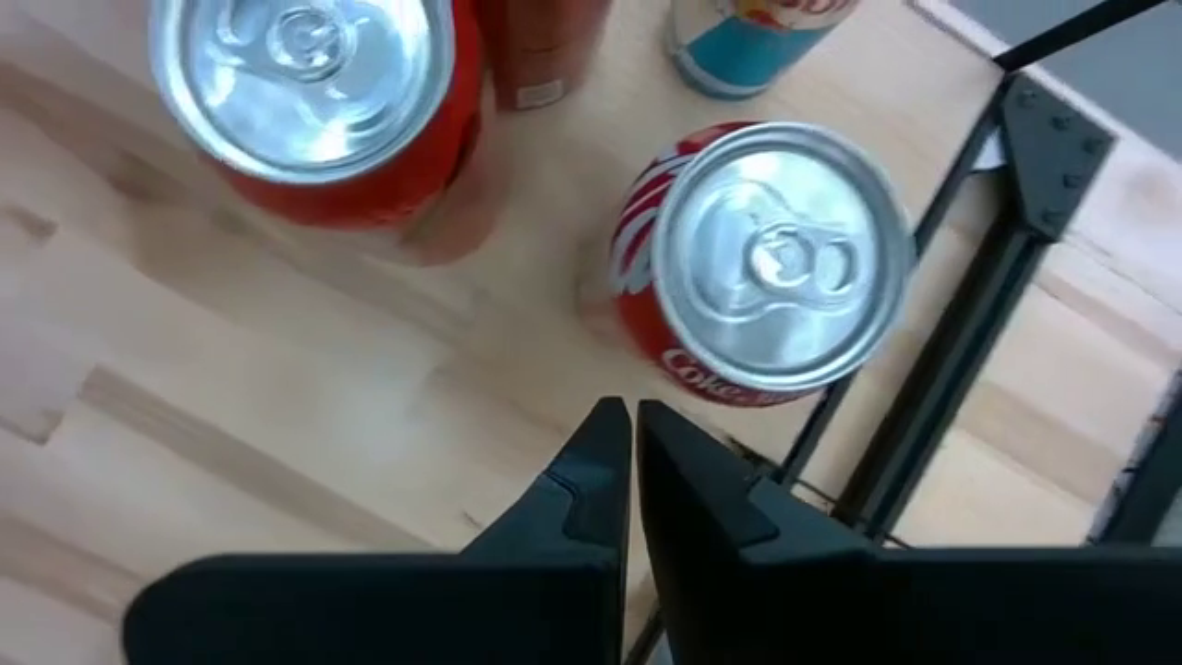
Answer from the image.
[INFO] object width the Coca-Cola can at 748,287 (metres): 0.061
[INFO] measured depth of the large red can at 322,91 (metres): 0.112
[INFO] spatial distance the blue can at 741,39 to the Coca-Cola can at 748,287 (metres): 0.115
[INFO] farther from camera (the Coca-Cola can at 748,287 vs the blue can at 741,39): blue can
